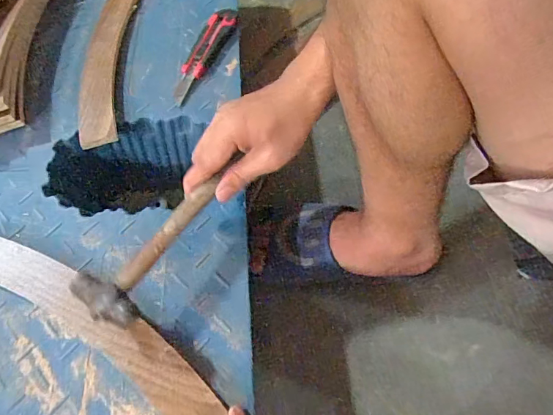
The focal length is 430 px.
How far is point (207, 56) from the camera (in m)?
0.62
